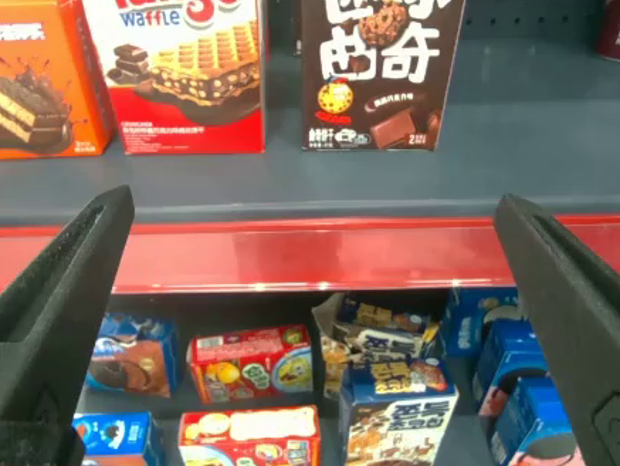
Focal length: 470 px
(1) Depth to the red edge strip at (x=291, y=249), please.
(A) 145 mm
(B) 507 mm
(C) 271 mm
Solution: (C) 271 mm
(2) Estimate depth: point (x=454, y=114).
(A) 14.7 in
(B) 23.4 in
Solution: (A) 14.7 in
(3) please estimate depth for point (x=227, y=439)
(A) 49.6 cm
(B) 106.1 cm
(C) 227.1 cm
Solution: (A) 49.6 cm
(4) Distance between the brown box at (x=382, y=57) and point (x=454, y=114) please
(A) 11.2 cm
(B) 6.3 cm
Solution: (A) 11.2 cm
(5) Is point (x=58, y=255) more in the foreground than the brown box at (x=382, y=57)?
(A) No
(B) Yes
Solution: (B) Yes
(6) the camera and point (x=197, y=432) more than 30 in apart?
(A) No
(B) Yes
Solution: (A) No
